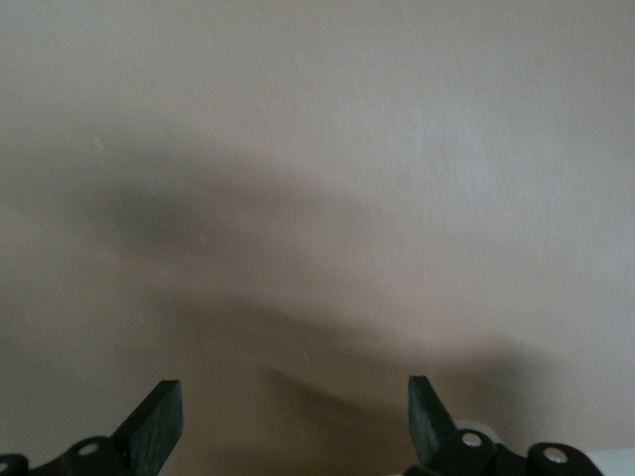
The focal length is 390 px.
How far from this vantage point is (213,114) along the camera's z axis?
0.553 feet

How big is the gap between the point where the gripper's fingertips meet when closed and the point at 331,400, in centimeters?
4.2

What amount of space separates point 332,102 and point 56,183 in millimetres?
131

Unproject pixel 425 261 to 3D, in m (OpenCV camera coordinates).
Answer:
(0.050, 0.009, 0.183)

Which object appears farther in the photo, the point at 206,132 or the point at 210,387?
the point at 210,387

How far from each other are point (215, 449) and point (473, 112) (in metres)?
0.211

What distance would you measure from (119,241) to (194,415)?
0.318 ft

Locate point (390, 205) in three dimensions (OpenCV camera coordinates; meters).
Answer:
(0.032, -0.017, 0.178)

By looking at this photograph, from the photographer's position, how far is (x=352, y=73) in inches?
6.53

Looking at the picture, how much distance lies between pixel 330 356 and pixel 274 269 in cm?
5.3

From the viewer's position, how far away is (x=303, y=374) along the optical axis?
0.195 metres

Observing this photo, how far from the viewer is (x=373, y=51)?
16.4cm

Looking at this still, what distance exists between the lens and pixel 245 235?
18.0 cm

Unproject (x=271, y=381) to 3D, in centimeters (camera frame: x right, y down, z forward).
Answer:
(-2.5, 7.1, 19.5)

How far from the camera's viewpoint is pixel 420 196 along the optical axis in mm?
177

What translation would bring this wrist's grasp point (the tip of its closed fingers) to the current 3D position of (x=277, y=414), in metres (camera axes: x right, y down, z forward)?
(-0.012, 0.027, 0.035)

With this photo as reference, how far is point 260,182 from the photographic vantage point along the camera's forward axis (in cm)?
17.5

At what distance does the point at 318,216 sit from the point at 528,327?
0.389 ft

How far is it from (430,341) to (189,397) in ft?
0.414

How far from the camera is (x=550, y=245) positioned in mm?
182

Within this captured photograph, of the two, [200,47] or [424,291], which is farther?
[424,291]

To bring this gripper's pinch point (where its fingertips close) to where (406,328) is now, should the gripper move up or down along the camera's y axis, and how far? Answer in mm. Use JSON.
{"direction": "up", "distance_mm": 19}

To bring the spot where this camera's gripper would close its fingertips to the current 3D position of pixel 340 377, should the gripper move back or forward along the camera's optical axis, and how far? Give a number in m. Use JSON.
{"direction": "forward", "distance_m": 0.031}

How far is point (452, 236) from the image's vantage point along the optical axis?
181mm
